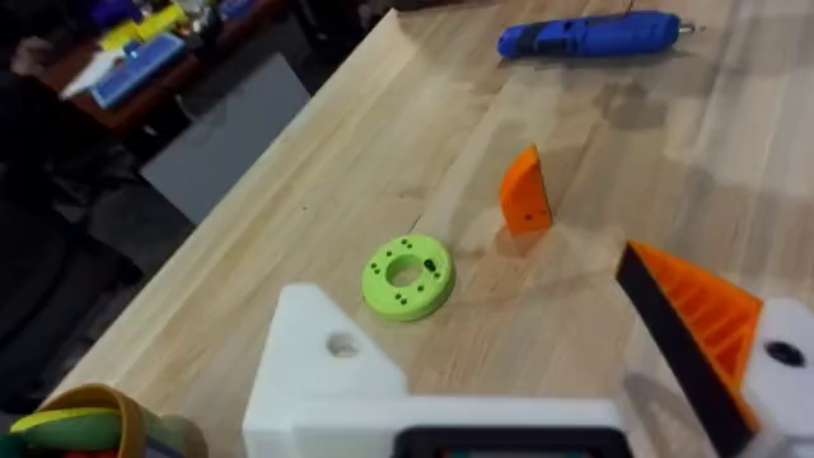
Width across the lime-green disc at 416,253, please. [cm]
8.8 cm

